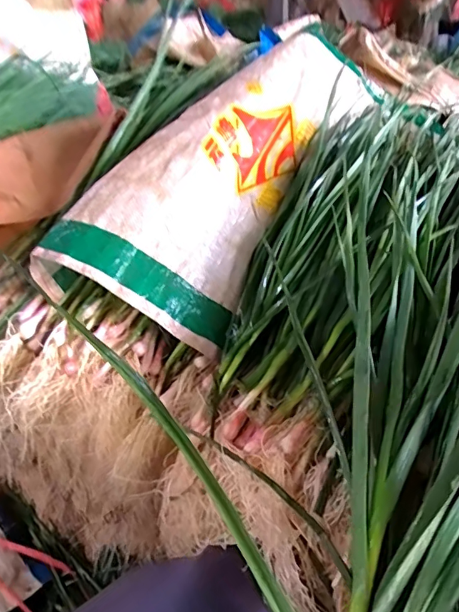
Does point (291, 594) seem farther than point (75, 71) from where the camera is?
No

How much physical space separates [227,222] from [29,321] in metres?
0.23

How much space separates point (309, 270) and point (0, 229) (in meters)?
0.37

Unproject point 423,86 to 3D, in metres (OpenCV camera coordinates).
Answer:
(0.379, -0.429, 0.935)

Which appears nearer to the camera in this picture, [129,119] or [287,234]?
[287,234]

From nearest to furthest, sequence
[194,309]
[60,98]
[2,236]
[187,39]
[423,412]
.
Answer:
1. [423,412]
2. [194,309]
3. [2,236]
4. [60,98]
5. [187,39]

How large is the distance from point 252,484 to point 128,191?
299mm

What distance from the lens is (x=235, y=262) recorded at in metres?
0.50

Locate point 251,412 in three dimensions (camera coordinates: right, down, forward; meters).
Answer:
(0.018, 0.088, 0.396)

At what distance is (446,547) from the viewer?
24.5 centimetres

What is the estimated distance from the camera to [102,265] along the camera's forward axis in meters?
0.44

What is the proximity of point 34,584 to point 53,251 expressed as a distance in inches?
21.90

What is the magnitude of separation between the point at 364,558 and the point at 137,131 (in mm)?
520

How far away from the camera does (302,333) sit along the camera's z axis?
40.8cm

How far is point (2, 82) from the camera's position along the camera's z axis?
2.533 feet

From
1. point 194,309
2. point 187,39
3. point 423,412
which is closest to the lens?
point 423,412

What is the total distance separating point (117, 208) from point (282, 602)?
35.7 cm

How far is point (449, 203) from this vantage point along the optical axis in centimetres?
50.0

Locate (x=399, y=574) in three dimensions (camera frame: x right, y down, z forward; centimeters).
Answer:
(8.8, 13.8, 24.7)

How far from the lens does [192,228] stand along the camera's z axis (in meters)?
0.48

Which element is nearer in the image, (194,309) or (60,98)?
(194,309)

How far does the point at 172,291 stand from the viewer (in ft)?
1.50

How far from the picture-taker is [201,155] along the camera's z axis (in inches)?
19.89
